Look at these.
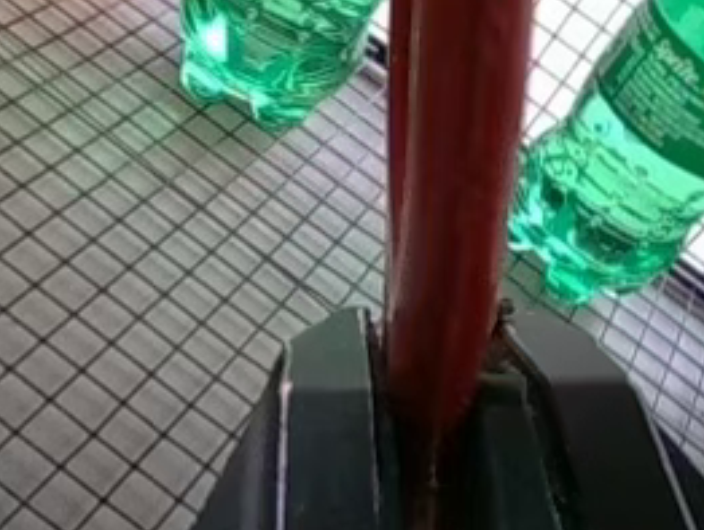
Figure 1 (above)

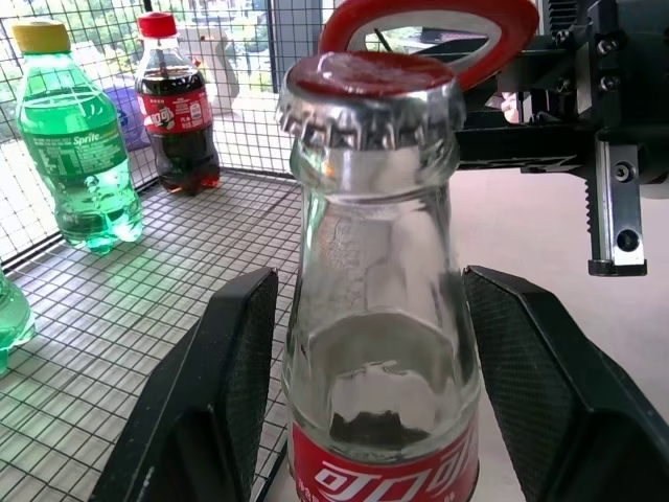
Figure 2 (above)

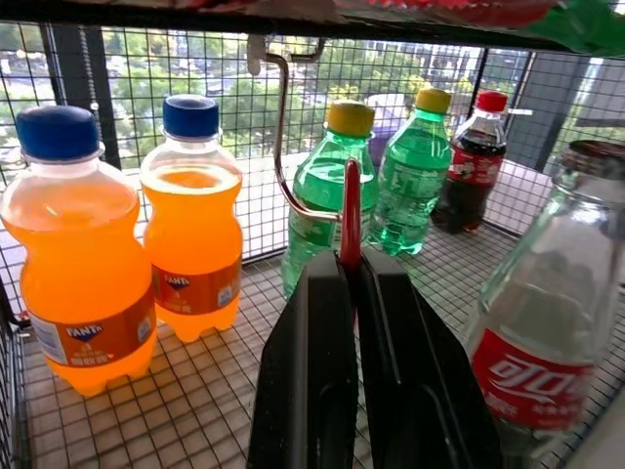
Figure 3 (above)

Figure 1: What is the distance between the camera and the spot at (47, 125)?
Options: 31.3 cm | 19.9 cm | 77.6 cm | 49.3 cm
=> 31.3 cm
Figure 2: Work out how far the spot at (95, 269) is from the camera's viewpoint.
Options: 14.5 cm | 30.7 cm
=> 30.7 cm
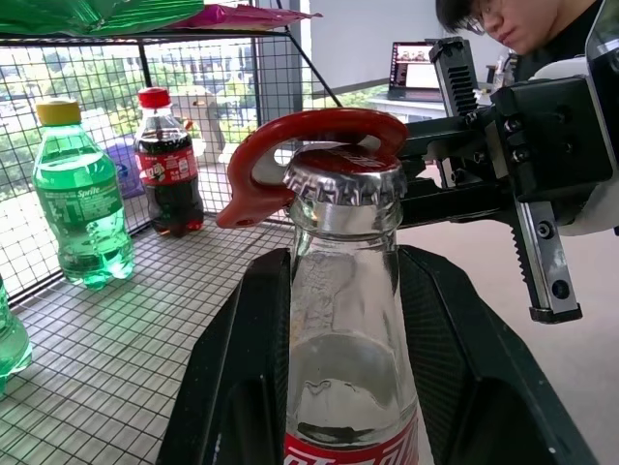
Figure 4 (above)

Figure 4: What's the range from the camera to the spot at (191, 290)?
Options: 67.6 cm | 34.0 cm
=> 34.0 cm
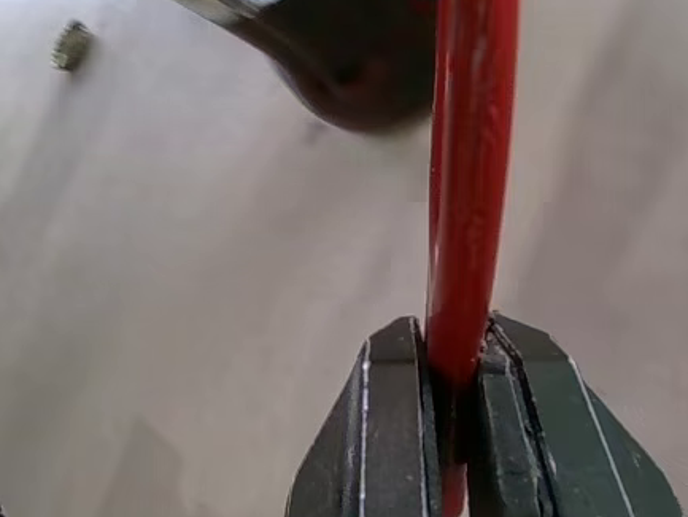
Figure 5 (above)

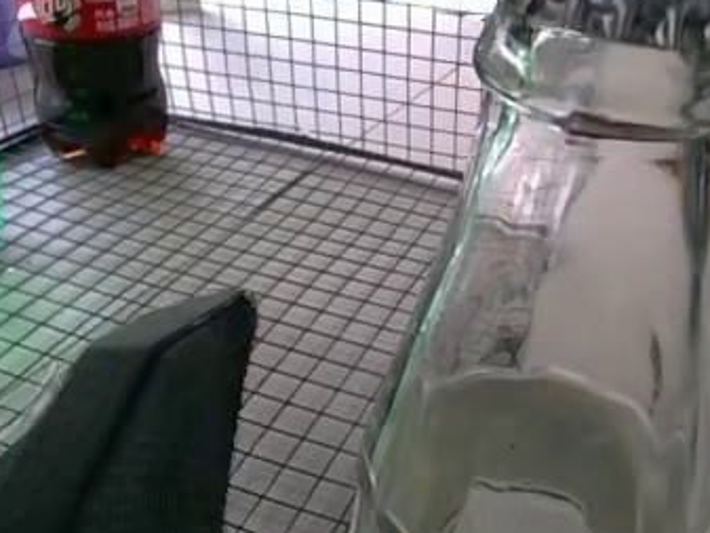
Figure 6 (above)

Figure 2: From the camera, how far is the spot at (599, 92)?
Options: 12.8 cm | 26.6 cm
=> 12.8 cm
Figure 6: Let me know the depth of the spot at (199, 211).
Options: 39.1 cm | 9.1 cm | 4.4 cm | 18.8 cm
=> 39.1 cm
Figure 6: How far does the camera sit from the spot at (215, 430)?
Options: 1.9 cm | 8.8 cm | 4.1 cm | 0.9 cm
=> 8.8 cm
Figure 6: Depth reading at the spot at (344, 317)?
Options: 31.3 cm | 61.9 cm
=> 31.3 cm
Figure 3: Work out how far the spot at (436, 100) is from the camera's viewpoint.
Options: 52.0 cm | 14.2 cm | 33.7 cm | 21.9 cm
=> 33.7 cm
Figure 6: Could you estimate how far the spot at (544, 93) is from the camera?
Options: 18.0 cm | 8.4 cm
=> 8.4 cm
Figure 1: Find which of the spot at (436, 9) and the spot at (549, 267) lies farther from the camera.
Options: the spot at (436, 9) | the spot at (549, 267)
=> the spot at (549, 267)
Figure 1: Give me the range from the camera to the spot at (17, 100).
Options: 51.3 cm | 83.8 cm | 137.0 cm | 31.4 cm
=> 31.4 cm
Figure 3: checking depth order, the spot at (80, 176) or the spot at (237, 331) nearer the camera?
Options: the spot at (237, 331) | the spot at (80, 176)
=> the spot at (80, 176)
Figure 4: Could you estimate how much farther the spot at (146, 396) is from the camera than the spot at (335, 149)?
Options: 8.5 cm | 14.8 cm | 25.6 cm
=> 14.8 cm
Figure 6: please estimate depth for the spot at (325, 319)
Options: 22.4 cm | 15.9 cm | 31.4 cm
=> 31.4 cm
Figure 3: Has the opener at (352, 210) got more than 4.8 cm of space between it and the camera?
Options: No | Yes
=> Yes
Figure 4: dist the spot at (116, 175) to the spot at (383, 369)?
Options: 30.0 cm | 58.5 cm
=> 30.0 cm
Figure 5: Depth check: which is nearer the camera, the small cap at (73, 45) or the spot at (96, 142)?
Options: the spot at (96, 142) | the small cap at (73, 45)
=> the spot at (96, 142)
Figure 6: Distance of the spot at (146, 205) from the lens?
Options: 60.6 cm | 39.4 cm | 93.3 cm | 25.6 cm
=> 39.4 cm
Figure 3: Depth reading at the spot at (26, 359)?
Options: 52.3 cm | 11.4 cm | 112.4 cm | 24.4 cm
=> 24.4 cm
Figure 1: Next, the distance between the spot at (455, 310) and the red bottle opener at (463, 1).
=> 2.0 cm
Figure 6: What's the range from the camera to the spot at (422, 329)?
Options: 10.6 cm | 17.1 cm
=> 10.6 cm
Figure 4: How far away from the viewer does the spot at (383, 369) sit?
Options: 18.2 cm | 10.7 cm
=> 10.7 cm
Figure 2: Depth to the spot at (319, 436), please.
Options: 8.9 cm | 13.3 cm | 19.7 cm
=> 8.9 cm
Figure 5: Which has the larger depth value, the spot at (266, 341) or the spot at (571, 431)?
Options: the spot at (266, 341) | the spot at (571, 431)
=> the spot at (266, 341)
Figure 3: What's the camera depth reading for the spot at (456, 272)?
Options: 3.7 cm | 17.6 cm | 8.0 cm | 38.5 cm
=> 38.5 cm
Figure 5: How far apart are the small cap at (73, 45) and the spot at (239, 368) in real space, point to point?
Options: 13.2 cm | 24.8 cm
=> 24.8 cm
